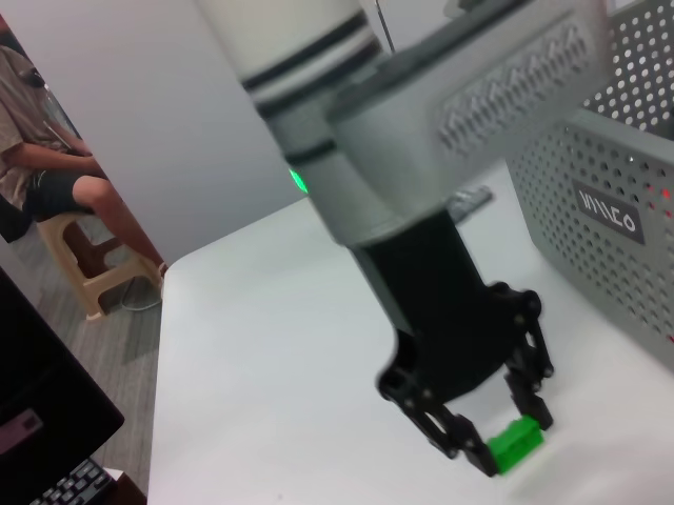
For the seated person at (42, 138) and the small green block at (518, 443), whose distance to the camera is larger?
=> seated person
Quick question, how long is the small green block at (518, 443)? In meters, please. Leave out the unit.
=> 0.03
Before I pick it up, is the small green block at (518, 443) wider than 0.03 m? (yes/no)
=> no
